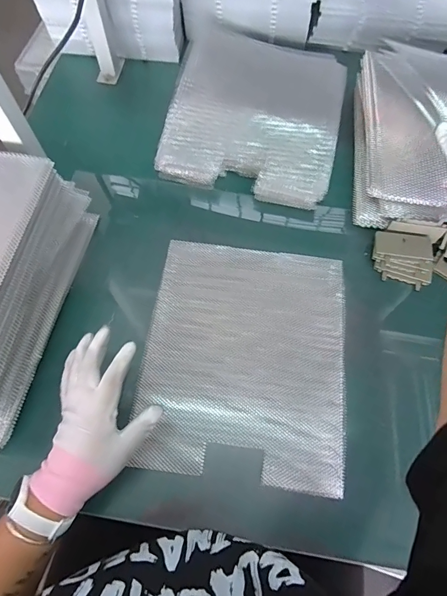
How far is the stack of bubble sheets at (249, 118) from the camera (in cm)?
63.2
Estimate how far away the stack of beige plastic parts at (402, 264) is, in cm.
56.2
